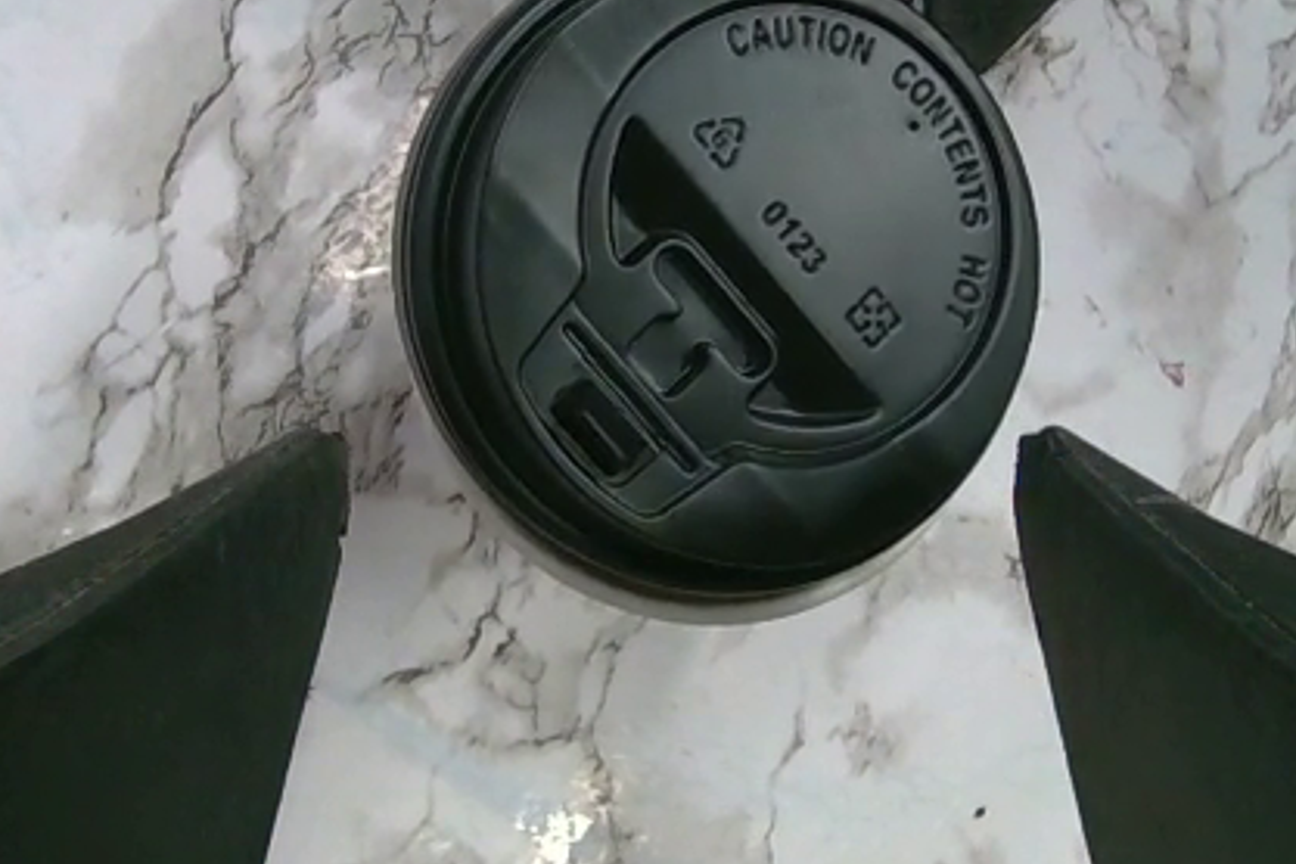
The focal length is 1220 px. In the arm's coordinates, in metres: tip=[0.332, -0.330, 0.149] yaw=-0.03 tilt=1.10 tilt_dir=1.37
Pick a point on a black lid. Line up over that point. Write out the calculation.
Black lid: pixel (722, 222)
Going straight down, the gripper lands at: (667, 461)
Offset right in the picture ≈ 0.006 m
Offset up in the picture ≈ 0.030 m
Picture right, in the arm's axes = (cos(yaw), sin(yaw)) = (cos(-0.03), sin(-0.03)) = (1.000, -0.030)
Picture up, in the arm's axes = (-sin(yaw), cos(yaw)) = (0.030, 1.000)
Move = offset right × picture right + offset up × picture up = 0.006 × (1.000, -0.030) + 0.030 × (0.030, 1.000) = (0.007, 0.030) m
Goal = tip + move = (0.332, -0.330) + (0.007, 0.030) = (0.339, -0.300) m
Distance to move = √(0.007² + 0.030²) = 0.031 m
Lined up before moving (within 0.02 m)? 0.031 ≥ 0.02, so no
